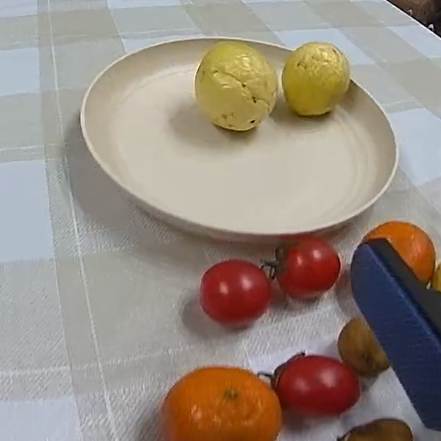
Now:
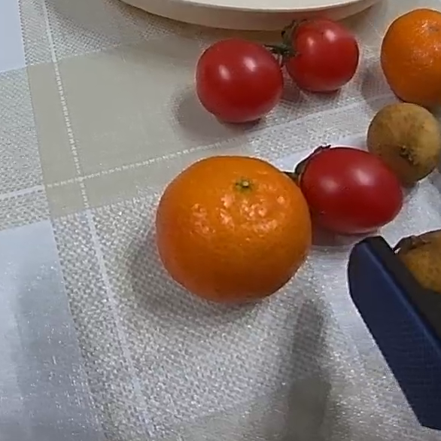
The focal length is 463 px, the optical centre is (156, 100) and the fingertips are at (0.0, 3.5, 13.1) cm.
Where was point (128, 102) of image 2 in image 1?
[141, 301]
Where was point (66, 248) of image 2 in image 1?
[86, 419]
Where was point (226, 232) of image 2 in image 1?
[215, 427]
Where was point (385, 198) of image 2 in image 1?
[344, 395]
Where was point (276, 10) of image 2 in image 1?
[272, 234]
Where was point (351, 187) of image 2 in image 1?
[317, 387]
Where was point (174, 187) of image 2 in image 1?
[178, 388]
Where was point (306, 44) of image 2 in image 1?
[295, 263]
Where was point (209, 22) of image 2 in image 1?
[214, 235]
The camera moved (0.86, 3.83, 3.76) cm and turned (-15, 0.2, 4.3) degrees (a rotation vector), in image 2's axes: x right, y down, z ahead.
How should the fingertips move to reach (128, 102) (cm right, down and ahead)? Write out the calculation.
In image 1: (141, 301)
Lens distortion: too large to triangulate
Depth by eye: about 18.4 cm
Right of the camera = (x - centre x) * depth / focal length = (128 - 156) * 18.4 / 463 = -1.1 cm
Down from the camera = (y - centre y) * depth / focal length = (102 - 100) * 18.4 / 463 = 0.1 cm
From the fingertips = (right, down, depth) - fingertips = (-1.1, 0.1, 18.4) - (0.0, 3.5, 13.1) = (-1.1, -3.4, 5.3) cm
Between the fingers? no
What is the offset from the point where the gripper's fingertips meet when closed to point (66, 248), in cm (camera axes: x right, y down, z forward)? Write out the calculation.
In image 1: (86, 419)
Lens distortion: too large to triangulate
Depth by eye: about 14.3 cm
Right of the camera: about -2.9 cm
Down from the camera: about 4.8 cm
From the fingertips = (right, down, depth) - fingertips = (-2.9, 4.8, 14.3) - (0.0, 3.5, 13.1) = (-2.9, 1.3, 1.2) cm
Between the fingers? maybe
